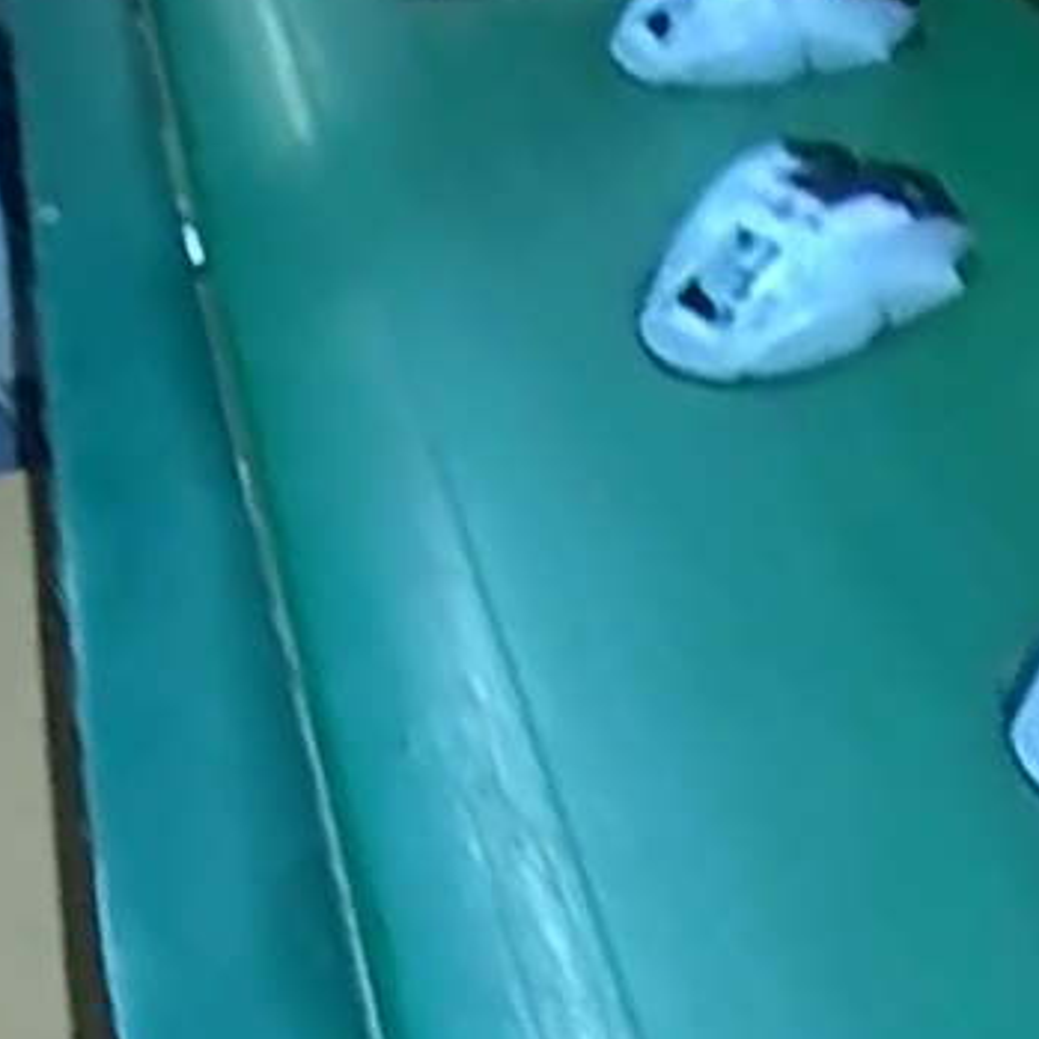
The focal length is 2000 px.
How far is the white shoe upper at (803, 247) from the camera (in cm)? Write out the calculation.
Edges: (638, 338), (944, 187)
Actual span ≈ 10.3 cm
Span in pixels = √((944 - 638)² + (338 - 187)²) = 341 px
Depth = focal length × actual span / span in pixels = 2000 × 10.3 / 341 = 60.4 cm
